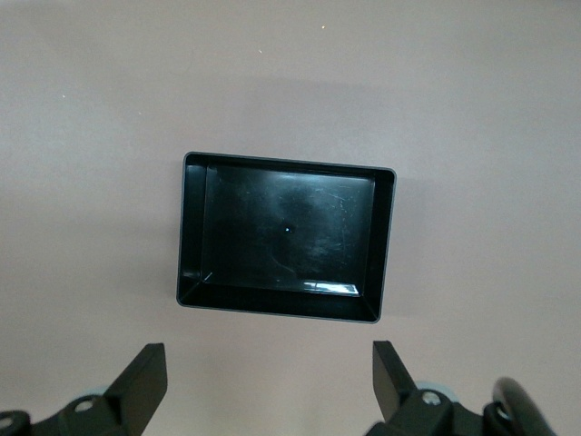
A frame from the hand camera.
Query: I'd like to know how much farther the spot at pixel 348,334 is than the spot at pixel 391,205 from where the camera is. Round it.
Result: 12 cm
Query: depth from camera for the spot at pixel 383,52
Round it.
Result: 60 cm
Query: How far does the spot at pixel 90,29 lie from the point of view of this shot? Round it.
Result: 62 cm
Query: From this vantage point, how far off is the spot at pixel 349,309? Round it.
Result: 59 cm
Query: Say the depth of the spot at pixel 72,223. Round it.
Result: 65 cm
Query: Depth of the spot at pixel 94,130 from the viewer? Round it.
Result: 63 cm
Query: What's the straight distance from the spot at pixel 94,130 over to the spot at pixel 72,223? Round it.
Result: 18 cm
